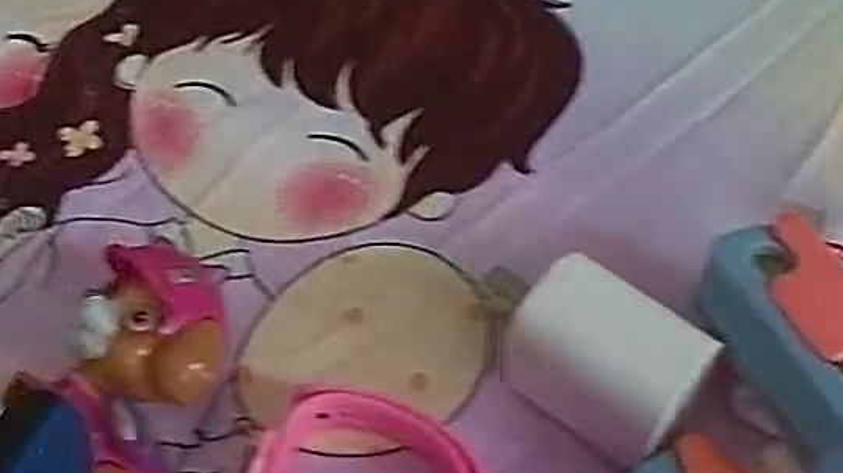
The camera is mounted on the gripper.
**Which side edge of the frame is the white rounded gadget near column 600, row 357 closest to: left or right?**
right

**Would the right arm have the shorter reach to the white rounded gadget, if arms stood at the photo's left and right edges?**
yes

